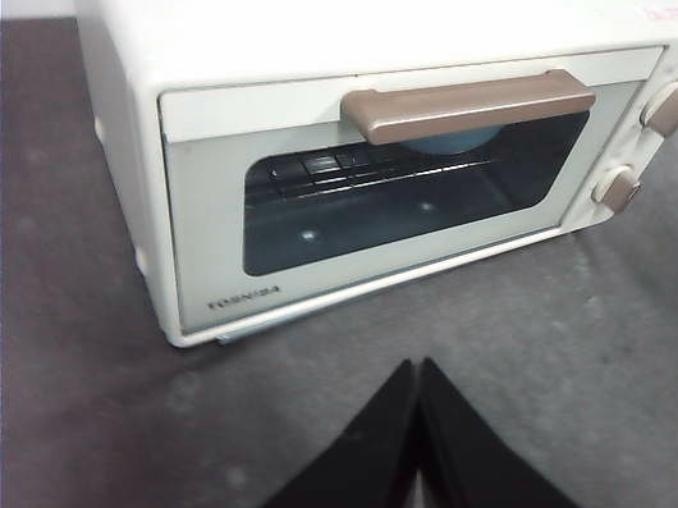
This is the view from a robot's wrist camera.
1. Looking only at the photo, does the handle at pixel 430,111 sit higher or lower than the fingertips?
Higher.
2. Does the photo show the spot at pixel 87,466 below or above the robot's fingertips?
Below.
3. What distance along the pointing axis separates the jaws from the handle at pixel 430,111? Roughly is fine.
Roughly 6 in.
